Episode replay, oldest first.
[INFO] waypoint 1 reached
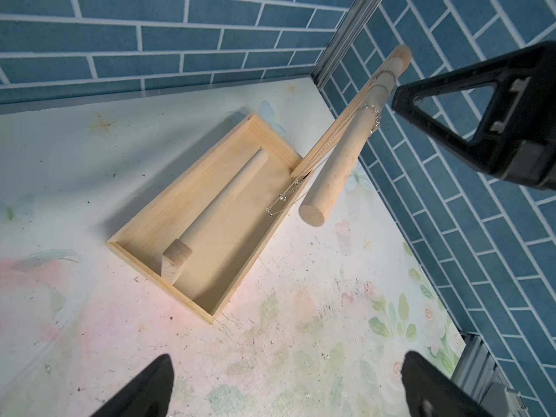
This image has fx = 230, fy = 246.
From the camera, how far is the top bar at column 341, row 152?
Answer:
Approximately 17 centimeters.
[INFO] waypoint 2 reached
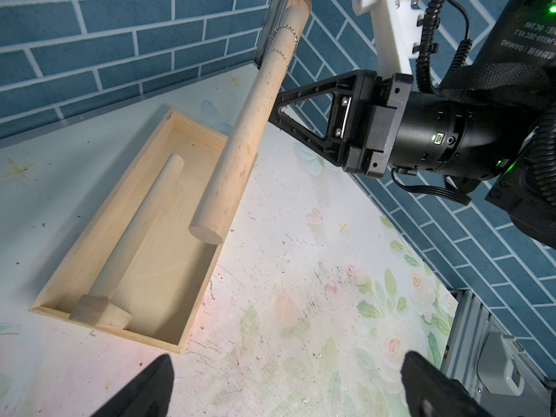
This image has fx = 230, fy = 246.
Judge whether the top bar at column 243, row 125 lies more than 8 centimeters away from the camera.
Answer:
yes
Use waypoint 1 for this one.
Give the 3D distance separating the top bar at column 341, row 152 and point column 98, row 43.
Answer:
About 35 centimeters apart.
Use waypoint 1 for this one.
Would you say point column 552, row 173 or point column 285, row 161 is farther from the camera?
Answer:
point column 285, row 161
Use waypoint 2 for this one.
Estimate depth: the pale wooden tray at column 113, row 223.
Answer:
It's about 32 centimeters away.
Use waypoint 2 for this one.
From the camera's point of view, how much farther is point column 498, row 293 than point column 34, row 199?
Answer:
20 centimeters, approximately.
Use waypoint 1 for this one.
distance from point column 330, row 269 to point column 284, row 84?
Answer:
Just about 39 centimeters.
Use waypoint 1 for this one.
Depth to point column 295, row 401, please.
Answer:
It's 32 centimeters away.
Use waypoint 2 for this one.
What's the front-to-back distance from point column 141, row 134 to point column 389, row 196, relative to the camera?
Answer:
Point column 389, row 196 is 18 centimeters farther back.
